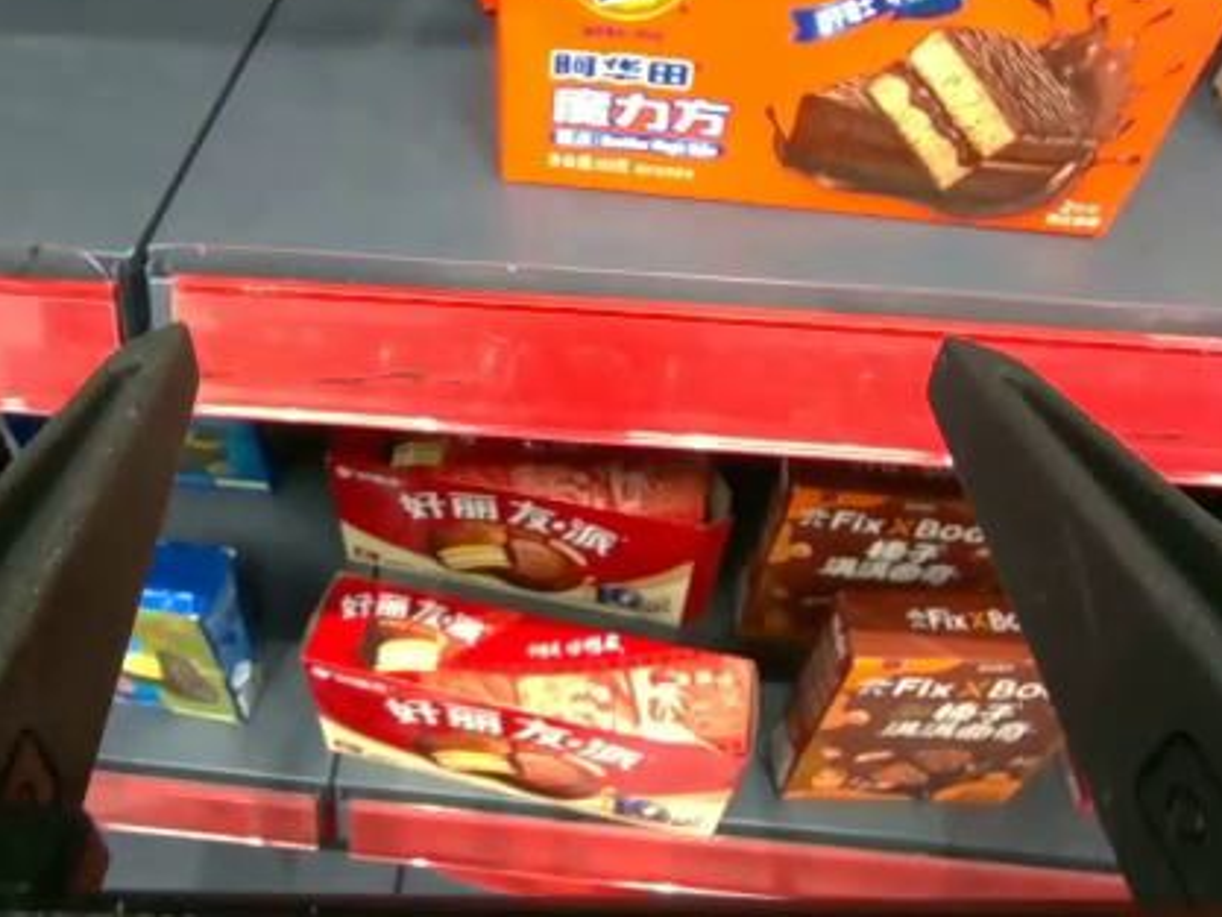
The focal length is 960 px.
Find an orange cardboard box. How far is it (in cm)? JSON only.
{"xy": [892, 24], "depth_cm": 22.8}
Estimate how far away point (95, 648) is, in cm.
8.9
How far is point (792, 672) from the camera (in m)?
0.604
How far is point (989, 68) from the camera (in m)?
0.232
